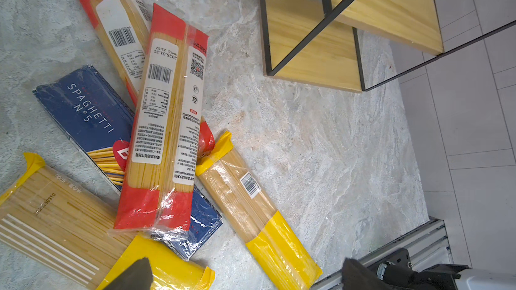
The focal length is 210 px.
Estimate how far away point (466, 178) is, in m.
0.582
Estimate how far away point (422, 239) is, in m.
0.567
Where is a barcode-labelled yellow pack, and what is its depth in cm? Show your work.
Pixel: (258, 219)
Endpoints: (238, 235), (277, 209)
Size in the image = √((277 − 238)² + (235 − 209)²) = 47 px
True size ≈ 7.7 cm
Distance from the camera = focal length × true size / size in the image = 210 × 7.7 / 47 = 34.4 cm
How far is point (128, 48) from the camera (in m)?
0.290
